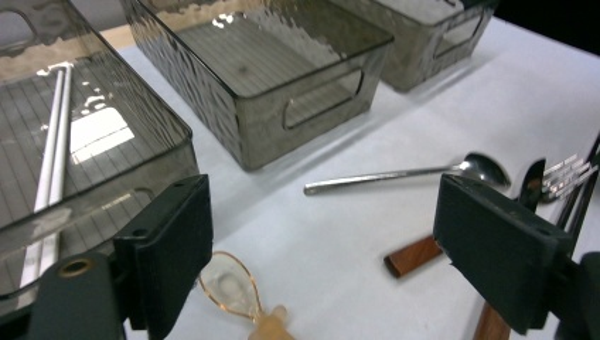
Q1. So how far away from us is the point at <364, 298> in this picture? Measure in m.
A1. 0.195 metres.

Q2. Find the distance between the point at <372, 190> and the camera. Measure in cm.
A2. The point at <372, 190> sits about 25.0 centimetres away.

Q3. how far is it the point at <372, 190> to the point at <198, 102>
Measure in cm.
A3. Around 16.7 centimetres, point to point.

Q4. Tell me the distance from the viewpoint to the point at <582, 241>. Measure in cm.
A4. 23.0 centimetres, roughly.

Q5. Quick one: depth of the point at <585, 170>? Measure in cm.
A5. About 27.4 centimetres.

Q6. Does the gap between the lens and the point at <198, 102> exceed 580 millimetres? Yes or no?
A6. No

